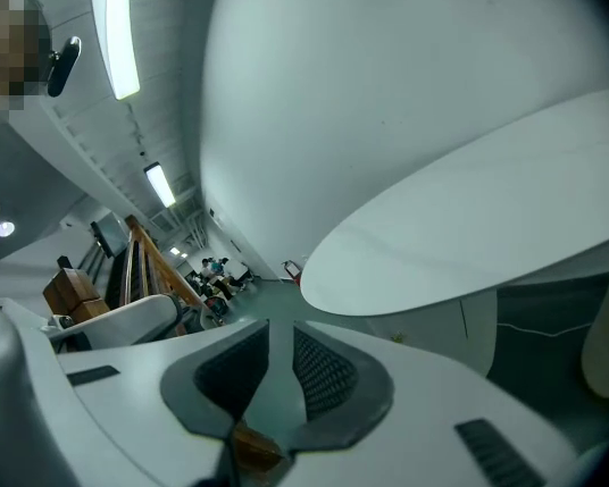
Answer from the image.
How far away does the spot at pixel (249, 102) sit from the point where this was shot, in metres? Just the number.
0.820
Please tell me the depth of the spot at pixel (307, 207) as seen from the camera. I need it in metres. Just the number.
1.167
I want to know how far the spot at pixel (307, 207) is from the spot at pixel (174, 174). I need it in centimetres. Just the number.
258.1
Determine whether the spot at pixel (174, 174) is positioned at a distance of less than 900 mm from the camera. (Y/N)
N
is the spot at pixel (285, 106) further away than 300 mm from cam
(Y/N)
Y
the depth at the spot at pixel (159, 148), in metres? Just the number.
1.538
